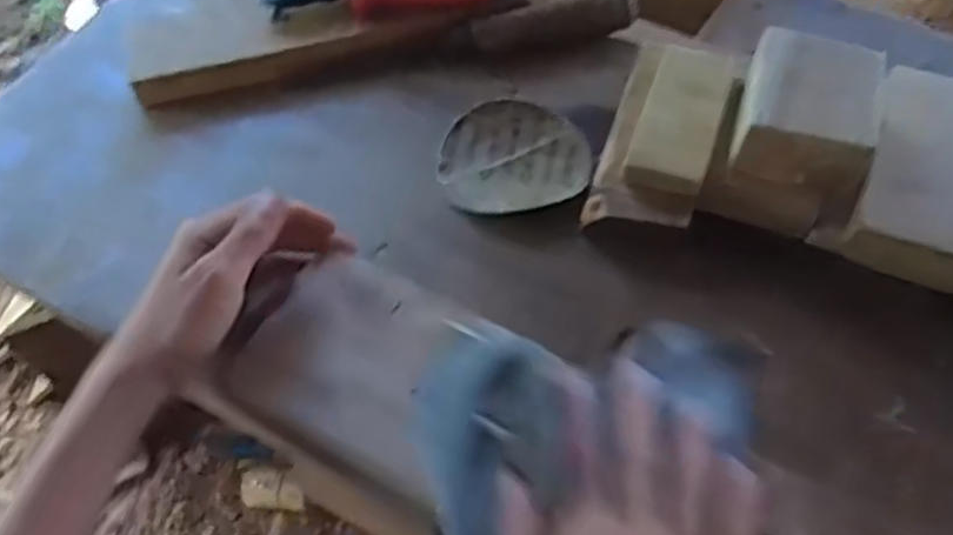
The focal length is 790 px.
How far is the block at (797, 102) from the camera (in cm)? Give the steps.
Opposite edges: (828, 38), (793, 188)
Actual size: about 8.3 cm
Size in the image = sqrt((828 - 793)^2 + (188 - 38)^2) = 154 px
Distance = focal length * actual size / size in the image = 790 * 8.3 / 154 = 42.6 cm
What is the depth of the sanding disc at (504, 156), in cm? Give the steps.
Opposite edges: (438, 156), (592, 156)
Actual size: about 9.5 cm
Size in the image = 592 - 438 = 154 px
Distance = focal length * actual size / size in the image = 790 * 9.5 / 154 = 48.7 cm
